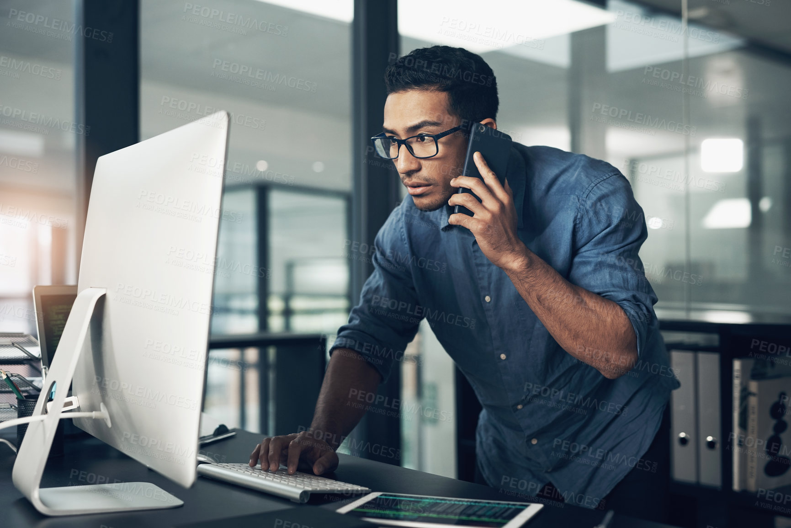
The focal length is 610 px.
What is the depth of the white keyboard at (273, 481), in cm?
97.7
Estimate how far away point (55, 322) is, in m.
1.371
